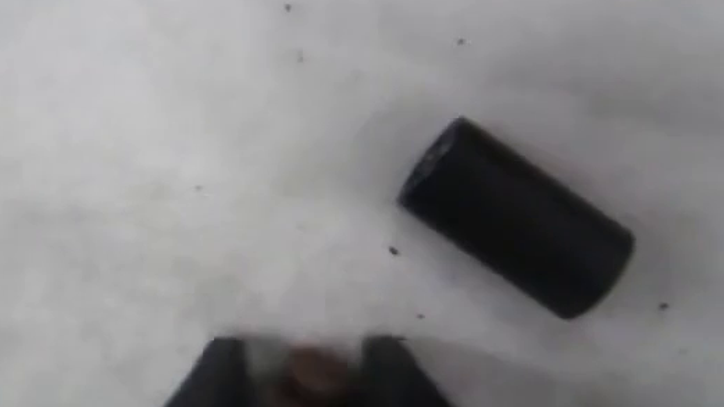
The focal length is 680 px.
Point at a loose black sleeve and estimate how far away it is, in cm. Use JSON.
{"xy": [513, 236], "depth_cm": 10.6}
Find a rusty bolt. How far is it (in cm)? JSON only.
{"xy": [305, 385], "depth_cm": 11.3}
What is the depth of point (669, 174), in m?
0.126
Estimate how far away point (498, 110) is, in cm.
12.6
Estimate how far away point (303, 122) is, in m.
0.127
